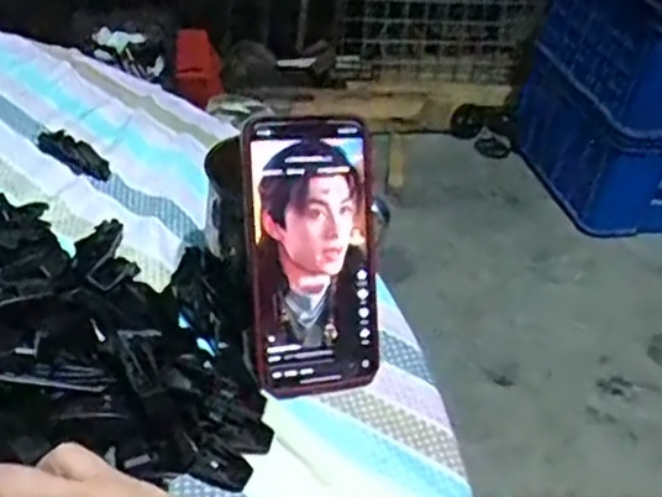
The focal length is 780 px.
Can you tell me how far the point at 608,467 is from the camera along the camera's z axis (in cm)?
160.1

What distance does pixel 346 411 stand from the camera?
0.45 metres

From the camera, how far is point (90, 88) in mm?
740

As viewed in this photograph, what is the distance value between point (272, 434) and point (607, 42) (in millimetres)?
2169

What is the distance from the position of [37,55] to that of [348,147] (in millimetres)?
483

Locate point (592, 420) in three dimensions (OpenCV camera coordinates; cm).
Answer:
(54.9, 36.3, 165.1)

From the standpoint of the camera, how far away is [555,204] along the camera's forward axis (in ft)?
8.42

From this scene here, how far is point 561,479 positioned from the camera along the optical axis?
60.30 inches

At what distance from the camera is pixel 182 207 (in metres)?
0.59

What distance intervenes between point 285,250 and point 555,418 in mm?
1342

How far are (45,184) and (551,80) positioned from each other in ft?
7.78

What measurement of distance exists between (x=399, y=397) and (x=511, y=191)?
2242mm

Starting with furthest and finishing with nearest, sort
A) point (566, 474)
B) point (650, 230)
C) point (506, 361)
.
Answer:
point (650, 230), point (506, 361), point (566, 474)

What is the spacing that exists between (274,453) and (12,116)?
431 mm

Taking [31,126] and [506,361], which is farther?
[506,361]

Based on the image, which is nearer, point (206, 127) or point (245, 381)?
point (245, 381)

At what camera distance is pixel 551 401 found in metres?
1.69

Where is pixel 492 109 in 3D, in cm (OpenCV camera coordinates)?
(56.8, -49.0, 275.6)

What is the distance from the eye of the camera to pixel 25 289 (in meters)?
0.44

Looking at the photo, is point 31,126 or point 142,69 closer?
point 31,126

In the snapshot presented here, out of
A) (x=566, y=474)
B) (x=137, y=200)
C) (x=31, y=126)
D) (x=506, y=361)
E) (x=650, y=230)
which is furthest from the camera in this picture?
(x=650, y=230)

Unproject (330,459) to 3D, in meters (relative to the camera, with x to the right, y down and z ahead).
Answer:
(0.000, 0.114, 0.422)

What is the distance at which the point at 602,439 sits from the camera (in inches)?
64.32
